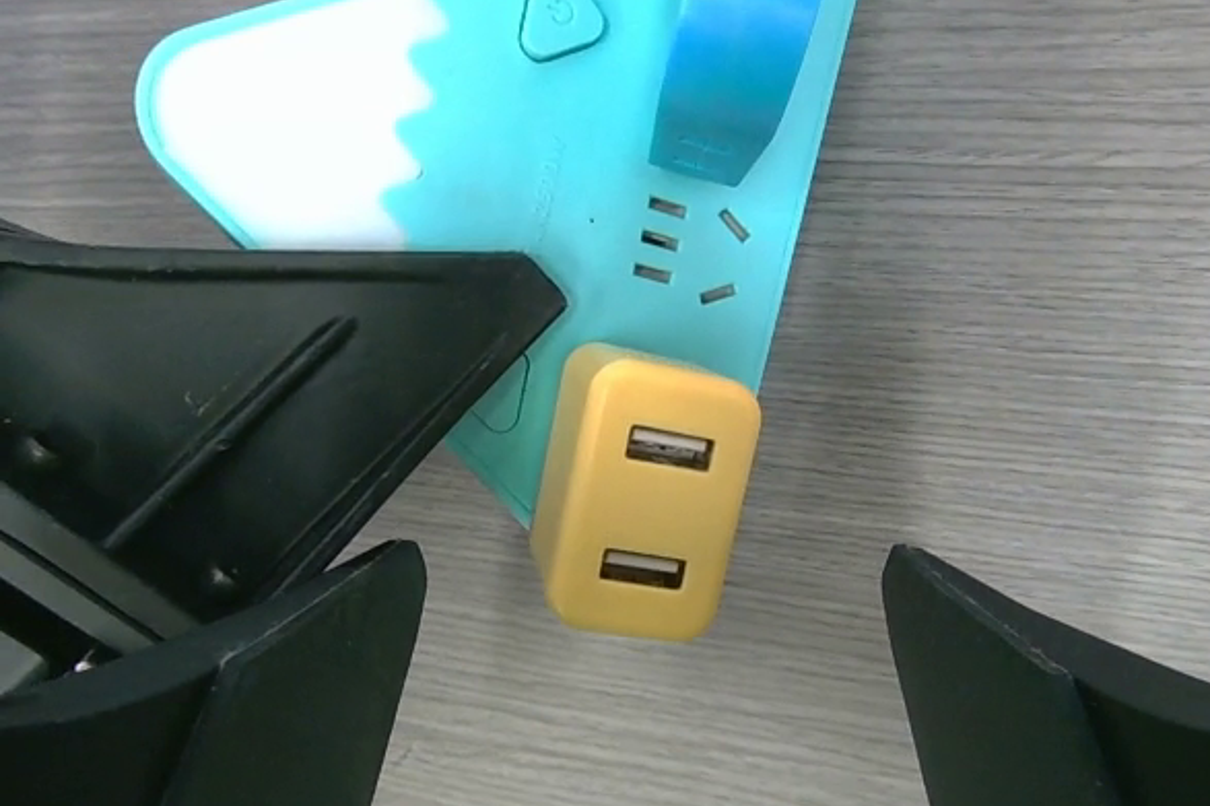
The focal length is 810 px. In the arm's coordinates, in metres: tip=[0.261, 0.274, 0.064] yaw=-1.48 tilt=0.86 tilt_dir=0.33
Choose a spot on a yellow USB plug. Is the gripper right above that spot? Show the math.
Yellow USB plug: pixel (646, 493)
Where the gripper would land: (647, 568)
Error right in the picture ≈ 0.011 m
Error up in the picture ≈ 0.017 m
Picture right, in the arm's axes = (cos(yaw), sin(yaw)) = (cos(-1.48), sin(-1.48)) = (0.091, -0.996)
Picture up, in the arm's axes = (-sin(yaw), cos(yaw)) = (0.996, 0.091)
Move = error right × picture right + error up × picture up = 0.011 × (0.091, -0.996) + 0.017 × (0.996, 0.091) = (0.018, -0.009) m
Goal = tip + move = (0.261, 0.274) + (0.018, -0.009) = (0.279, 0.265) m
Length of the move = √(0.018² + (-0.009)²) = 0.02012 m
Lined up (within 0.02 m)? 0.02012 ≥ 0.02, so no
